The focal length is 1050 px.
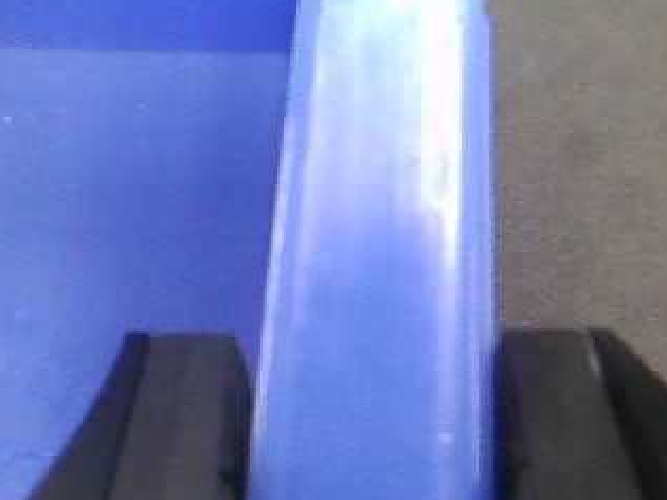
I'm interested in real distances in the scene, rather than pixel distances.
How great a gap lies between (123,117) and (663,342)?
0.643ft

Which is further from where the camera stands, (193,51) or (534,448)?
(193,51)

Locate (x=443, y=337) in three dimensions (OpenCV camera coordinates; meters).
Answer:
(0.011, 0.009, 0.110)

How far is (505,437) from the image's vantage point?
10.4cm

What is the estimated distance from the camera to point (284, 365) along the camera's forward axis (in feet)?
0.363

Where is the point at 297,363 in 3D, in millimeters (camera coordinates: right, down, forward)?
(-4, 12, 110)

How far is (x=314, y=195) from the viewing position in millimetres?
117

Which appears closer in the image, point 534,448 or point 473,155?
point 534,448

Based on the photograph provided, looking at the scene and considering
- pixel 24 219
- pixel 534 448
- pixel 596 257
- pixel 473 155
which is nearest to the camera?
pixel 534 448

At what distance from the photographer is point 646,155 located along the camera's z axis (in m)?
0.396

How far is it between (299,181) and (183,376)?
2.6 cm

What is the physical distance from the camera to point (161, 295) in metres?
0.297

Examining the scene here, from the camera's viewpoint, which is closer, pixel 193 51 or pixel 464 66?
pixel 464 66

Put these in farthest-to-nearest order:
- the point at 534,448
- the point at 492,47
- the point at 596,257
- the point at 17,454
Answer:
the point at 492,47
the point at 596,257
the point at 17,454
the point at 534,448

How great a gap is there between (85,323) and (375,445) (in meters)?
0.200

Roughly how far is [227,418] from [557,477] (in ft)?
0.101

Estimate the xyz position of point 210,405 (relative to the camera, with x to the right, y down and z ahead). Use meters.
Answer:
(-0.012, 0.015, 0.102)

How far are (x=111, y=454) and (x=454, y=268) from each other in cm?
3.9

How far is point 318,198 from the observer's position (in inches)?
4.60

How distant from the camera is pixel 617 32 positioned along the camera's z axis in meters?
0.417

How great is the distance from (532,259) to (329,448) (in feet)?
0.922

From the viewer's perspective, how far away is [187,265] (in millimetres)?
301

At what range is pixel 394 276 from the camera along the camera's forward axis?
4.43 inches
